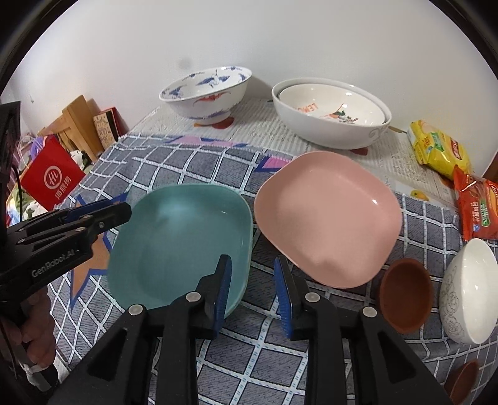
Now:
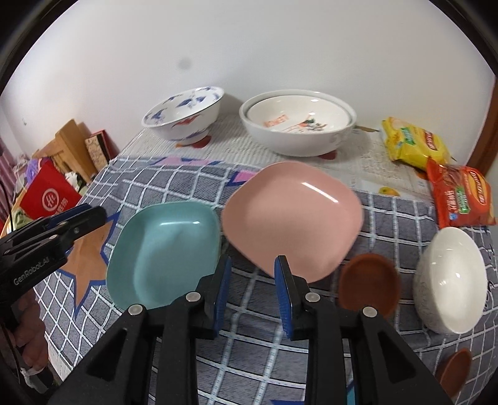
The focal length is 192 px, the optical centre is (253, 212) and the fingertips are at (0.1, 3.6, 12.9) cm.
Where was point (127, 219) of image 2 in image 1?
[136, 200]
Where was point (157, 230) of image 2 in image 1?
[170, 214]
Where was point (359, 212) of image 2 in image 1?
[398, 214]
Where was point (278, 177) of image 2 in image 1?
[313, 167]
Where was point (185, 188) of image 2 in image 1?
[207, 171]
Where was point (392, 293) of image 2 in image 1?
[424, 301]
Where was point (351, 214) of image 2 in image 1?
[390, 216]
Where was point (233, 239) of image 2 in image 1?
[265, 232]
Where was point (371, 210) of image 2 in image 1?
[404, 213]
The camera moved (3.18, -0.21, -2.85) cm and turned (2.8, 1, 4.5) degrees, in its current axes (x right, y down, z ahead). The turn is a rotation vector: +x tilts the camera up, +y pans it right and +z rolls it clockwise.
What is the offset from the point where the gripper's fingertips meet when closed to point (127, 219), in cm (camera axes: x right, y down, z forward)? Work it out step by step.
Match in image 1: (136, 200)
Lens distortion: too large to triangulate
Depth by eye ≈ 26.6 cm
Right of the camera ≈ -20.5 cm
Down from the camera ≈ 1.1 cm
Offset = (right, down, depth) - fingertips = (-20.5, 1.1, 26.6) - (0.1, 3.6, 12.9) = (-20.6, -2.5, 13.7) cm
Between the fingers? no
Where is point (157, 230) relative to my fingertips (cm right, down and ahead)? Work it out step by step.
Match in image 1: (170, 214)
Lens distortion: too large to triangulate
Depth by eye ≈ 23.3 cm
Right of the camera ≈ -12.8 cm
Down from the camera ≈ 2.3 cm
Offset = (right, down, depth) - fingertips = (-12.8, 2.3, 23.3) - (0.1, 3.6, 12.9) = (-12.9, -1.3, 10.4) cm
Between the fingers? no
